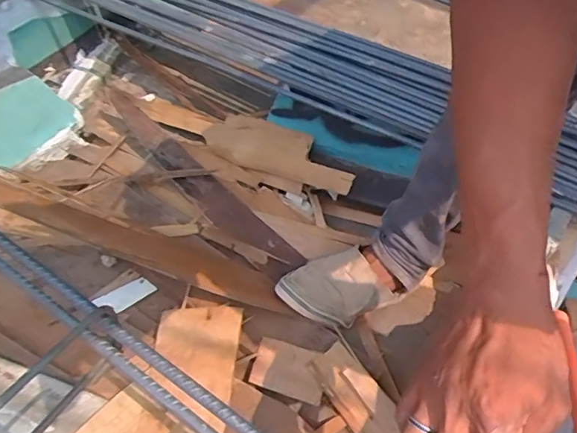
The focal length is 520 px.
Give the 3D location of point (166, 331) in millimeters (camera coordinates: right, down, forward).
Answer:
(-149, 141, 656)

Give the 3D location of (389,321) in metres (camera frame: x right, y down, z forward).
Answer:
(0.148, 0.153, 0.754)

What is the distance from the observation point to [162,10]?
1033 millimetres

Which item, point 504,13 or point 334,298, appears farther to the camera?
point 334,298

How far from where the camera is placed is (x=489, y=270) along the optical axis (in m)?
0.334

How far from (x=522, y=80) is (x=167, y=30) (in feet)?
2.916

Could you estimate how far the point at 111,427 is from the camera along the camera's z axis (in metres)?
0.581

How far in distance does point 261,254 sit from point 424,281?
0.261 metres

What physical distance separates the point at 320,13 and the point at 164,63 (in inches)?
15.80

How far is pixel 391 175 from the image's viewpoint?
0.883 meters

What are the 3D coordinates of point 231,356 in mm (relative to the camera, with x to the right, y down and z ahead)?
(-67, 168, 633)

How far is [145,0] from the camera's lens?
1022 mm

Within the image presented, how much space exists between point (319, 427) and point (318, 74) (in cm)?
53.1

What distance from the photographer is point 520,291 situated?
0.325 meters

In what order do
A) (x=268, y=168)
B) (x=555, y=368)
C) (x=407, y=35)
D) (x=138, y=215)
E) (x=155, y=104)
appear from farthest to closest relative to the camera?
(x=407, y=35) > (x=155, y=104) > (x=268, y=168) > (x=138, y=215) > (x=555, y=368)

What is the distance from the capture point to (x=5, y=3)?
995 millimetres

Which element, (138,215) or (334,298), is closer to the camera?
(334,298)

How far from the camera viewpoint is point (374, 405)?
61.9 centimetres

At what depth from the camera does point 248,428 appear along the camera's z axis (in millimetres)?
328

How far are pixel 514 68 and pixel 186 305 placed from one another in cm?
51.4

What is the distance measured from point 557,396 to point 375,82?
23.92 inches

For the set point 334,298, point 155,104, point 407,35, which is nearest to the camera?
point 334,298

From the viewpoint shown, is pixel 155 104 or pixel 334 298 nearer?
pixel 334 298
